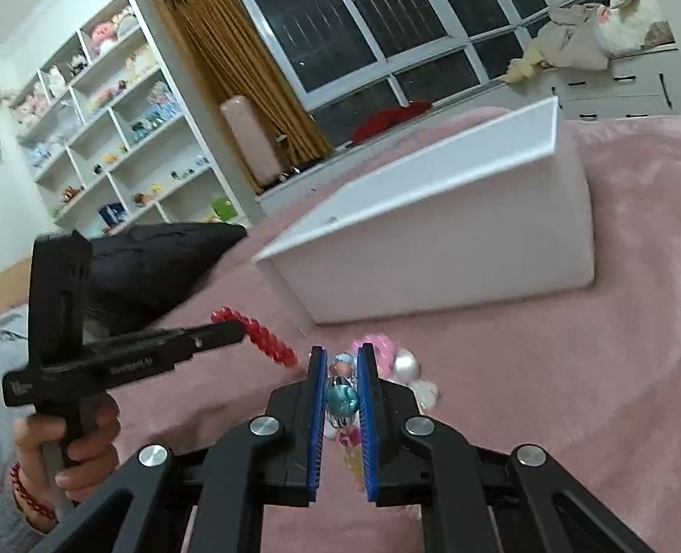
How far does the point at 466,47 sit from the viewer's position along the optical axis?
2161mm

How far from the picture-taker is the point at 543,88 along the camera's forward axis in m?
1.537

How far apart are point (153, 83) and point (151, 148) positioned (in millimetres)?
343

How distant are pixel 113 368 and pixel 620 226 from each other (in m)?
0.339

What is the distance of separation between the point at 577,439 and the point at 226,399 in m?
0.280

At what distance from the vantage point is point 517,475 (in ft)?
0.186

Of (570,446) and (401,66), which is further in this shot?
(401,66)

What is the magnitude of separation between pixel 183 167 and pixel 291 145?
0.784m

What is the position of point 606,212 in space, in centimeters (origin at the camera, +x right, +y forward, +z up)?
(21.0, 22.5, 4.9)

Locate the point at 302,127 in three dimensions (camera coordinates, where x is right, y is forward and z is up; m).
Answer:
(-0.245, 2.189, 0.960)

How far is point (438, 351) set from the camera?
0.742 ft

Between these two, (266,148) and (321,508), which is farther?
(266,148)

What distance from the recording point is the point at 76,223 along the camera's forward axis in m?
1.706

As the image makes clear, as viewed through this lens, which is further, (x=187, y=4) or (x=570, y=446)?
(x=187, y=4)

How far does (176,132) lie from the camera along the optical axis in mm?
1570

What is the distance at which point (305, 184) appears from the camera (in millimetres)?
1964

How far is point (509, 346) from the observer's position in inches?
7.42
